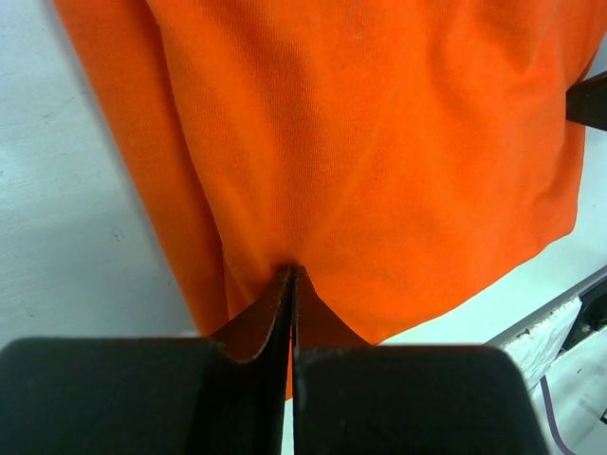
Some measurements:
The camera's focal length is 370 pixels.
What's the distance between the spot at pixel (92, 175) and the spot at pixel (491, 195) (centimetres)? 18.0 centimetres
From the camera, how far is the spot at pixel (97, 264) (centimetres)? 11.1 centimetres
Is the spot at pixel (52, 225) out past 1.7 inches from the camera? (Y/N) Y
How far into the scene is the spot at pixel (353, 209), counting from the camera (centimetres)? 14.8 centimetres
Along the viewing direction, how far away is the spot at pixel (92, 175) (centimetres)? 10.0 centimetres
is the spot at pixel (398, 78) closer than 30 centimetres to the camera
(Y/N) Y
